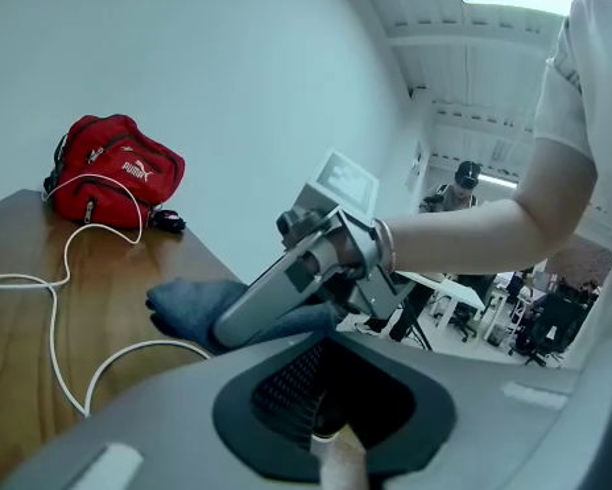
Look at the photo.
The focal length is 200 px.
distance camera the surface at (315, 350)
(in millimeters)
97 mm
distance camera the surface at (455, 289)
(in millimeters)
1077 mm
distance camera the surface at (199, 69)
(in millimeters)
605 mm
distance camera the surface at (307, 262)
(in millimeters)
141 mm
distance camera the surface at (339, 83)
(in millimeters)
1185 mm
